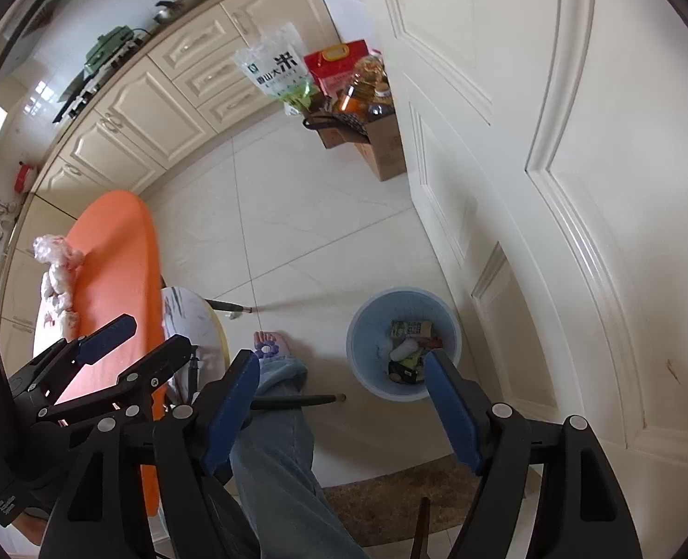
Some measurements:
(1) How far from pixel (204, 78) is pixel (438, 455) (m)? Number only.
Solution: 1.783
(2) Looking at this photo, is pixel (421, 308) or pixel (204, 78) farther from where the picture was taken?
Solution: pixel (204, 78)
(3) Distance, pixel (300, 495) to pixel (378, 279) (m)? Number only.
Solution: 0.668
